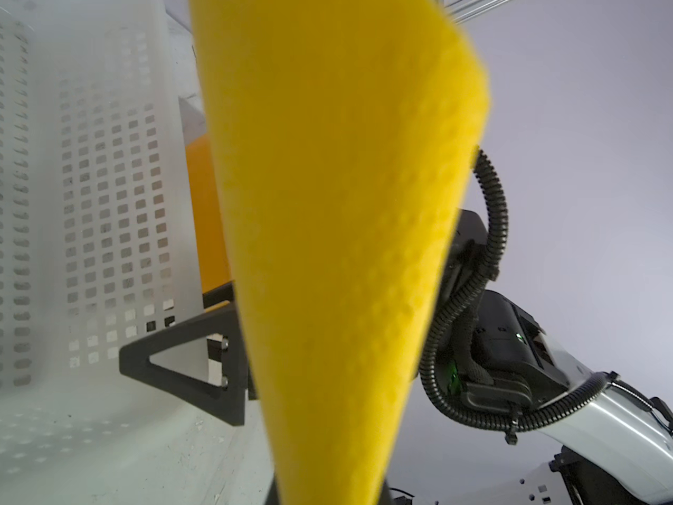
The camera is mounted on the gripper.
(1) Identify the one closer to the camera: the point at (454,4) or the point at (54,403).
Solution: the point at (54,403)
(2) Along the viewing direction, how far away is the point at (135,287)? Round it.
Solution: 26 cm
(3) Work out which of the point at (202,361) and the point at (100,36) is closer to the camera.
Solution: the point at (202,361)
